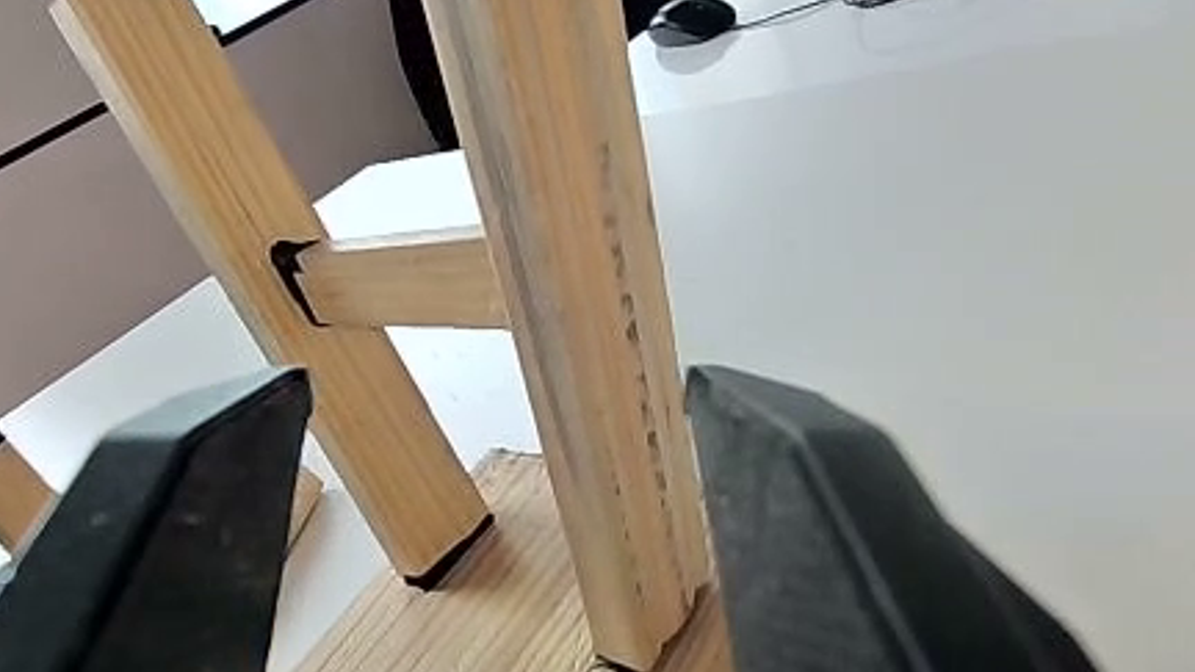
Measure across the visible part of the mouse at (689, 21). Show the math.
True span ≈ 8.3 cm
Endpoints: (652, 34), (731, 8)
Span in the image = √((731 - 652)² + (34 - 8)²) = 83 px
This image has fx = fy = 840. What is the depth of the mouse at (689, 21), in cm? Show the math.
Distance from the camera = focal length × true span / span in the image = 840 × 8.3 / 83 = 84.0 cm
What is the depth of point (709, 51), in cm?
78.1
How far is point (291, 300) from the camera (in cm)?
26.4
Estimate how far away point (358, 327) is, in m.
0.252
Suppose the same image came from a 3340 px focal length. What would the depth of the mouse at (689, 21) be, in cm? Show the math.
Distance from the camera = focal length × true span / span in the image = 3340 × 8.3 / 83 = 334.0 cm
